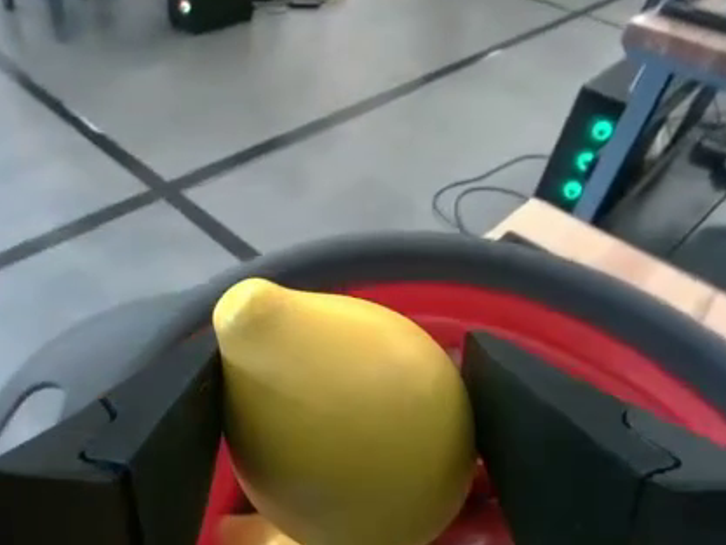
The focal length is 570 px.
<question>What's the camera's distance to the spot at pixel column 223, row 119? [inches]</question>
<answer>Around 90.6 inches</answer>
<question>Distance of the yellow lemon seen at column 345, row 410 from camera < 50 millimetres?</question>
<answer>No</answer>
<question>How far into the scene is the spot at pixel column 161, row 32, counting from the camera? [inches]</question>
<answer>Around 112.8 inches</answer>
